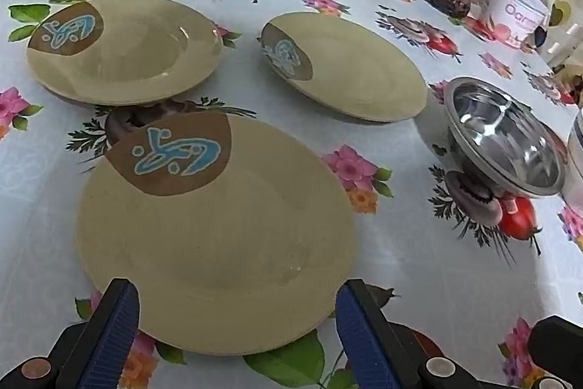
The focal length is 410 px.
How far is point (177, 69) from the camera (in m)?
0.28
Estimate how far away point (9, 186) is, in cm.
21.4
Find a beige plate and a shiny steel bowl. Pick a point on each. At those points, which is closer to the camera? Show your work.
Beige plate: pixel (230, 228), depth ≈ 21.8 cm
Shiny steel bowl: pixel (494, 136), depth ≈ 31.0 cm
Comparison: 21.8 < 31.0
Answer: beige plate
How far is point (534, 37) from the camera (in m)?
0.56
